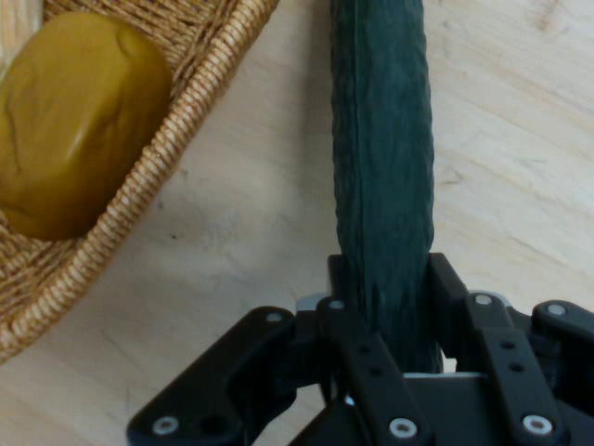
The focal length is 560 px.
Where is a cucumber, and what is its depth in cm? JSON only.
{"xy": [382, 158], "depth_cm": 18.1}
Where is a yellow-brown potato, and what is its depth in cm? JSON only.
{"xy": [78, 121], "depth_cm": 20.3}
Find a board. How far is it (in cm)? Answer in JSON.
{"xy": [241, 215], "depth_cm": 26.1}
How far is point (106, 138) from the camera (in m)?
0.210
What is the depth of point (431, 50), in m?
0.275
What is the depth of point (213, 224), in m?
0.261
